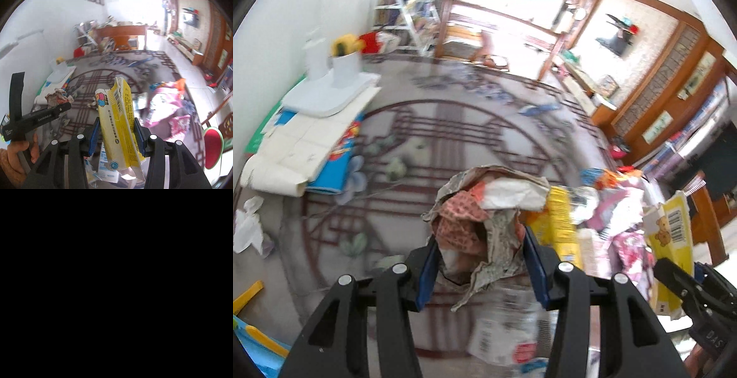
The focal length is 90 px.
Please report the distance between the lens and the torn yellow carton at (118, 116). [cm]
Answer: 11.0cm
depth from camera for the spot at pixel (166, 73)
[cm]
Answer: 39.9cm
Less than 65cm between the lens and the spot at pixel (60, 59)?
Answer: Yes
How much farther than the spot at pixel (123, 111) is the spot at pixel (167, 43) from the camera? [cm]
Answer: 251.5cm
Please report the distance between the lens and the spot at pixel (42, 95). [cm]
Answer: 39.4cm
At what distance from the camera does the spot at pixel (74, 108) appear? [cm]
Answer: 34.2cm
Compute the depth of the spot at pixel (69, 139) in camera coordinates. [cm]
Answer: 26.2cm
